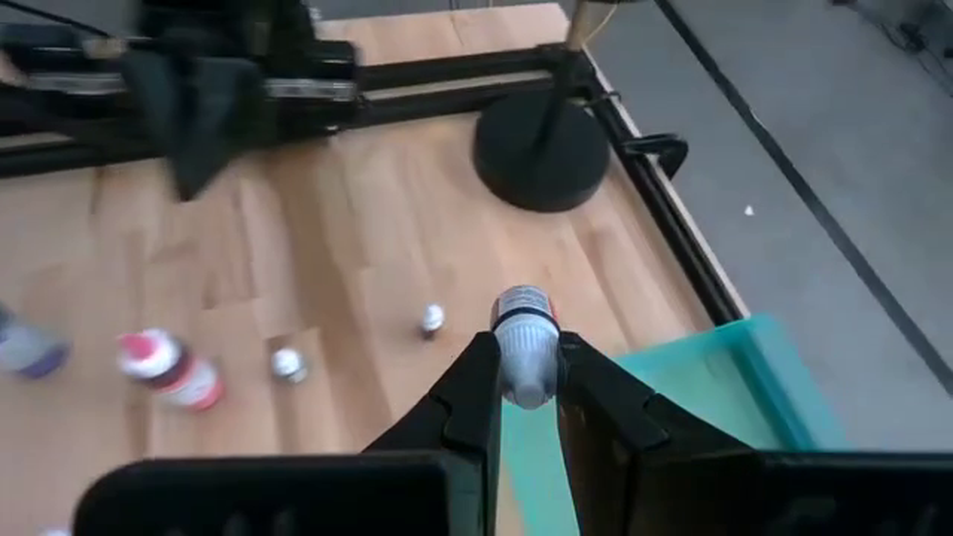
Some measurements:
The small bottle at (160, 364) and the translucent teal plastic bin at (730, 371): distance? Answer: 462 mm
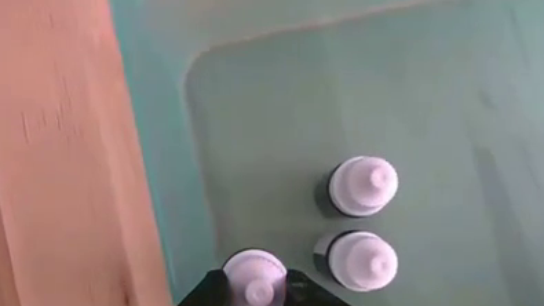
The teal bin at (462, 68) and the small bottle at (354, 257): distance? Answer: 93 mm
